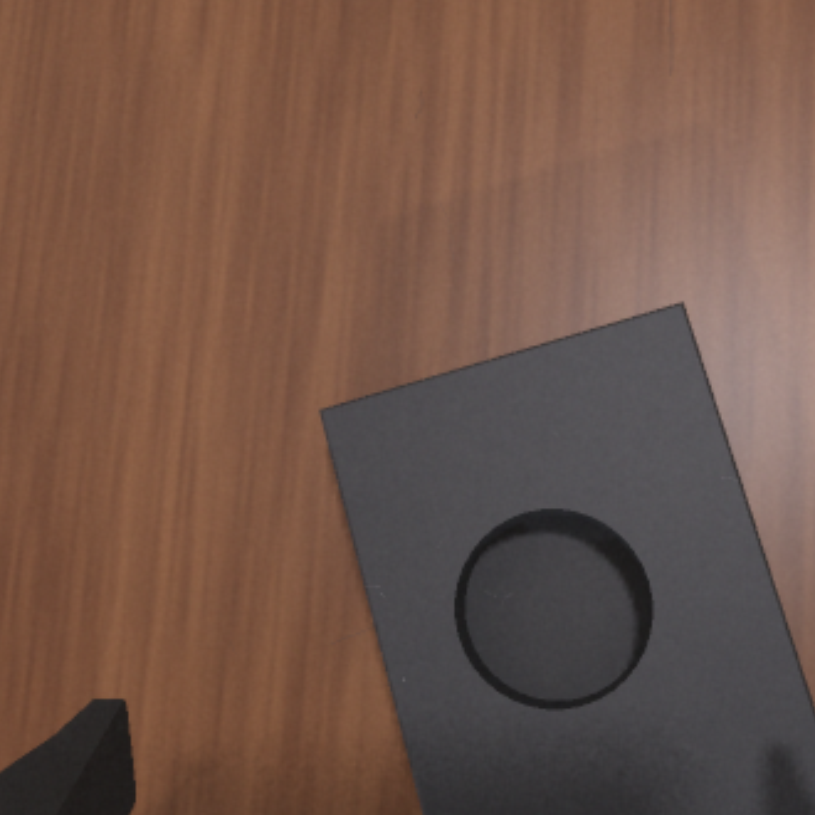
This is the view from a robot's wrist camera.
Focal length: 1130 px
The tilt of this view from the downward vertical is 13 deg.
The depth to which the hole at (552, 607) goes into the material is 1.2 centimeters.
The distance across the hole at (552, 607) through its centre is 2.5 centimeters.
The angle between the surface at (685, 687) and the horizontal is 0 deg.
